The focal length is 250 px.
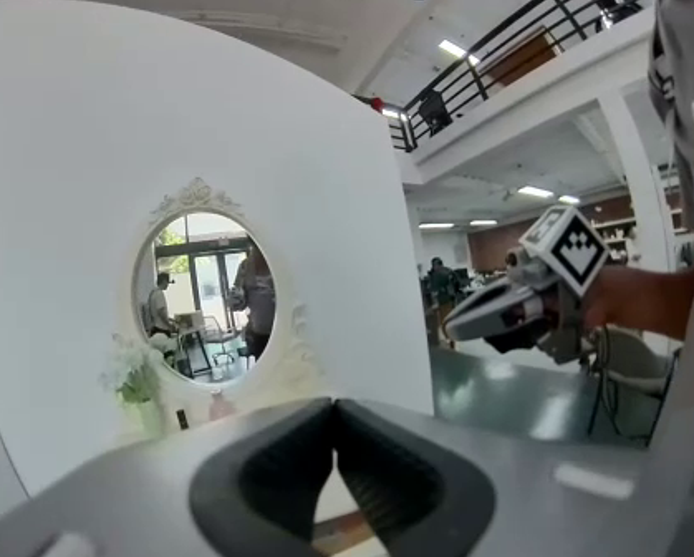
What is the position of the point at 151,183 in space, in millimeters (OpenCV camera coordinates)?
(-638, -317, 652)

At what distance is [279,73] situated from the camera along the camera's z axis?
36.42 inches

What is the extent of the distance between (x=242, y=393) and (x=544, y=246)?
85.8 cm

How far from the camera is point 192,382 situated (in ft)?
2.289

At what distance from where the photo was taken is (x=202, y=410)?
667 mm

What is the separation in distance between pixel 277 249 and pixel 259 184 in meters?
0.248

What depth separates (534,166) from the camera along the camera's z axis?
11.013 ft

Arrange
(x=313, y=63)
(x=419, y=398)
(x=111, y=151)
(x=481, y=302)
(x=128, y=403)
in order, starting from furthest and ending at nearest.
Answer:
1. (x=313, y=63)
2. (x=419, y=398)
3. (x=111, y=151)
4. (x=128, y=403)
5. (x=481, y=302)

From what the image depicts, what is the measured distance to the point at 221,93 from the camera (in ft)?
2.572

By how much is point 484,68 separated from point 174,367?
399.3cm

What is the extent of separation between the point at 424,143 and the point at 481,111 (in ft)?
3.067

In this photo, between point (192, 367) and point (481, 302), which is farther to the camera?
point (192, 367)

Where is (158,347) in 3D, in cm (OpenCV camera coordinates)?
(-60.4, 22.6, 66.3)

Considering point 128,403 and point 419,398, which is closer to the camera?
point 128,403

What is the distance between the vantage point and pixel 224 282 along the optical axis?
0.789 m

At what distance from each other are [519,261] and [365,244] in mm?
796

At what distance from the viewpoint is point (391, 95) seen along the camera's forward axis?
4.464 m

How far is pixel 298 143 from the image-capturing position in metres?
0.932

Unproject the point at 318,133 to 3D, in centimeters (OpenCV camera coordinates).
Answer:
(-11.4, -63.1, 98.8)

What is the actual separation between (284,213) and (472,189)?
13.547ft

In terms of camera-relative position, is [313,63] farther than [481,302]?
Yes

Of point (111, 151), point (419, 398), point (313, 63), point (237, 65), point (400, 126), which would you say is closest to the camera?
point (111, 151)

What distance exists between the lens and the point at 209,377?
73.1 centimetres
